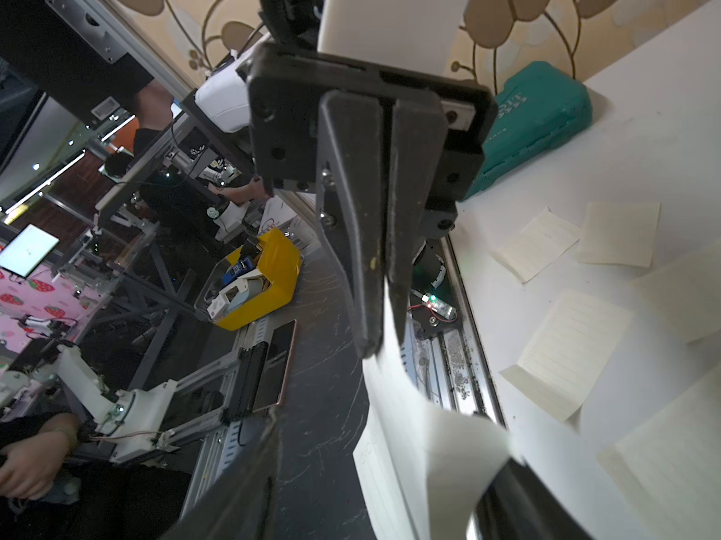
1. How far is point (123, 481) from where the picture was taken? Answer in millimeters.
Approx. 769 millimeters
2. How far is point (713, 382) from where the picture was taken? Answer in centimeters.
Approx. 23.6 centimeters
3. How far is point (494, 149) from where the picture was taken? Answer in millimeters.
Approx. 485 millimeters
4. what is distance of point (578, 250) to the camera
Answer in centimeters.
Approx. 36.1 centimeters
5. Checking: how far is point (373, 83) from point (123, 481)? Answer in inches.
Approx. 40.5 inches
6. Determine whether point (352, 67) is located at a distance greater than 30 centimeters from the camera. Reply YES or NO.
NO
